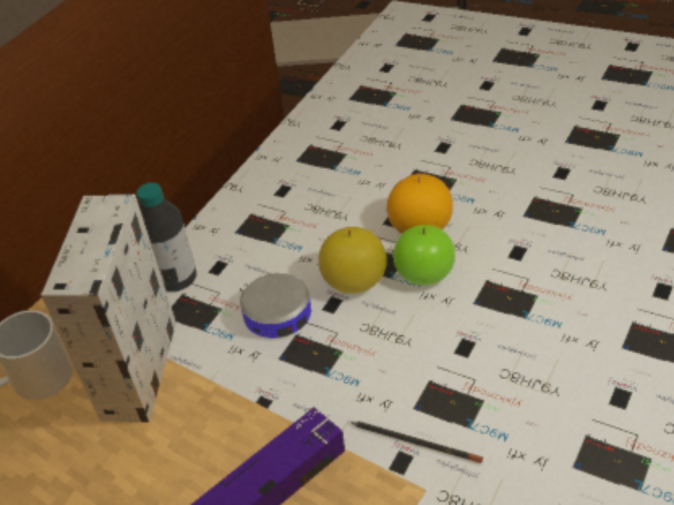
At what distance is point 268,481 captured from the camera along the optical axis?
83.4 centimetres

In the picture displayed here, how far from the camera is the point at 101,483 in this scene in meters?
0.891

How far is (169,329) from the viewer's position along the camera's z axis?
102.7cm

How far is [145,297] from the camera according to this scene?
37.01 inches

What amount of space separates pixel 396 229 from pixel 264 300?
20.5cm

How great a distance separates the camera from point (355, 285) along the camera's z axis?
1033 mm

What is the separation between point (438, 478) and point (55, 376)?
45.2 centimetres

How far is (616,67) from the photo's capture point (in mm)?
1385

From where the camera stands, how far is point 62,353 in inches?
38.64

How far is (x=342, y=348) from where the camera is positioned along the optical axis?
100.8 cm

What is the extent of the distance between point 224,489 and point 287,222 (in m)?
0.450

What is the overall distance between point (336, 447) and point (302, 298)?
209 mm

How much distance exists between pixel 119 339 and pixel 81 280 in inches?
2.98

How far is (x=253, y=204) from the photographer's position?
1219 millimetres

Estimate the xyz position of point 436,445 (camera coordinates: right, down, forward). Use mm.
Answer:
(102, 201, 891)

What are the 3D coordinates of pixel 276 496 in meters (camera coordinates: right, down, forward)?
(-0.061, 0.243, 0.841)

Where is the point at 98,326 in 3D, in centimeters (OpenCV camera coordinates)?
(-23.9, 7.4, 83.7)
